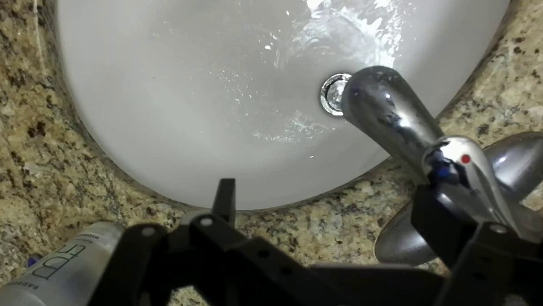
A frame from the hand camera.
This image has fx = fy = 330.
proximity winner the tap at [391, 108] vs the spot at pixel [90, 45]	tap at [391, 108]
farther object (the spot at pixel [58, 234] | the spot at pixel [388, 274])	spot at pixel [58, 234]
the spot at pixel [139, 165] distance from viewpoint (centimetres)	32.0
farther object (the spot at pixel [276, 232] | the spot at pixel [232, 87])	spot at pixel [232, 87]
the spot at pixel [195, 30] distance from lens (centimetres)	33.6
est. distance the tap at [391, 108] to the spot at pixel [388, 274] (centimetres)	12.0
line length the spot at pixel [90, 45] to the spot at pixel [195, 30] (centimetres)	10.1
